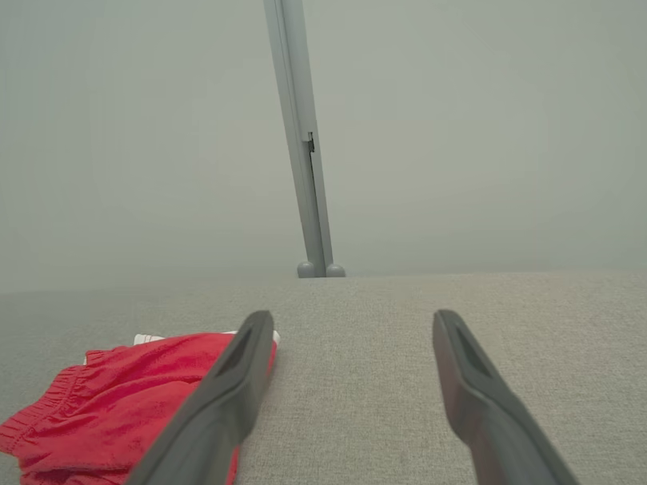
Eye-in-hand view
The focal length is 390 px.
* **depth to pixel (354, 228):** 790mm
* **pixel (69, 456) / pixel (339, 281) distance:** 325mm
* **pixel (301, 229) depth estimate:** 828mm
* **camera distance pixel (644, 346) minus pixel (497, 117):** -345mm
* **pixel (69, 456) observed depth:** 235mm
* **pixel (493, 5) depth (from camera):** 602mm
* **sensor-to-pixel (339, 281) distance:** 495mm
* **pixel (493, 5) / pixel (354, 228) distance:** 420mm
